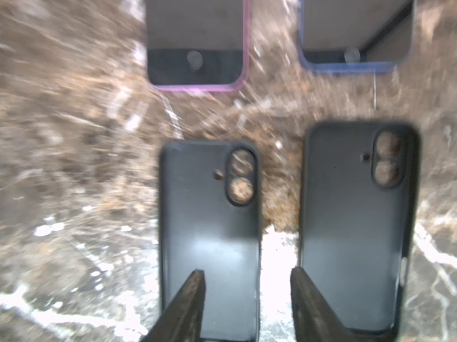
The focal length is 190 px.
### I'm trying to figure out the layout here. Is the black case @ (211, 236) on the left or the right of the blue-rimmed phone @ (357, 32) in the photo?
left

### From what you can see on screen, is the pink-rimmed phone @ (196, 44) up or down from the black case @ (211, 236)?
up

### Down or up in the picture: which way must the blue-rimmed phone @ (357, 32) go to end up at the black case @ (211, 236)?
down

